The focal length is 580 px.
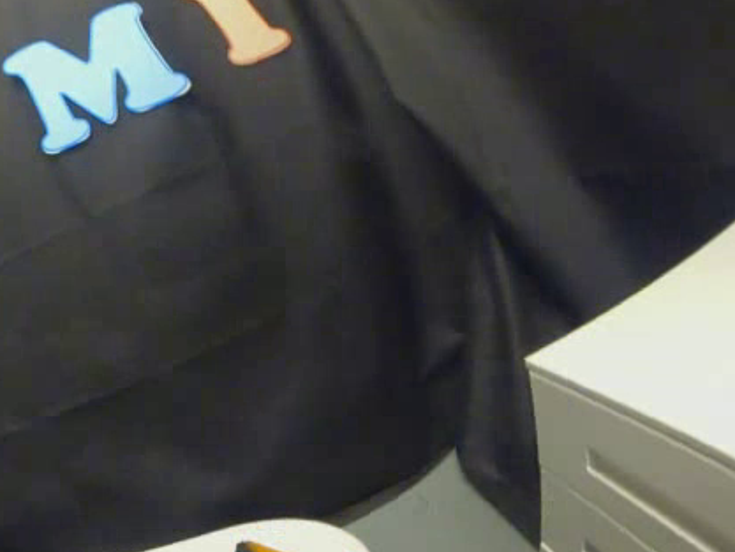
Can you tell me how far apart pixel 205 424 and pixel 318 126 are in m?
0.778

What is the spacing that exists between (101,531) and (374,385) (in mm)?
721

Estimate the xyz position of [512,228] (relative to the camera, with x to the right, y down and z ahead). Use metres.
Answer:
(0.295, -0.106, 1.127)

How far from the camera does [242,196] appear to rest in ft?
3.951

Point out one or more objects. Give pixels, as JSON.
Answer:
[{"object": "white cabinet", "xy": [681, 521]}]

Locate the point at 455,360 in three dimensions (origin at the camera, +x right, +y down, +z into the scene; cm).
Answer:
(22.1, 22.0, 137.5)

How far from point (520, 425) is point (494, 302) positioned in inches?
11.73

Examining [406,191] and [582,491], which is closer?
[582,491]

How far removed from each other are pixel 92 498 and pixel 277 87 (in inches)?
43.62

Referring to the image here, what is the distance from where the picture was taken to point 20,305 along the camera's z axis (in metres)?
0.988

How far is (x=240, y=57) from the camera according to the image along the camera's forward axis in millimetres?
1192

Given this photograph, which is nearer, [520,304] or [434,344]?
[520,304]

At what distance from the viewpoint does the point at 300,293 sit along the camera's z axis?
1.243m

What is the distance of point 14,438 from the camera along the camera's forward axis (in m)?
0.967

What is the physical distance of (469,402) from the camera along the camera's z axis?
4.279ft

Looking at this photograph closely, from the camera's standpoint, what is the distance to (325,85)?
4.135ft

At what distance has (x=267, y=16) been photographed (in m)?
1.216
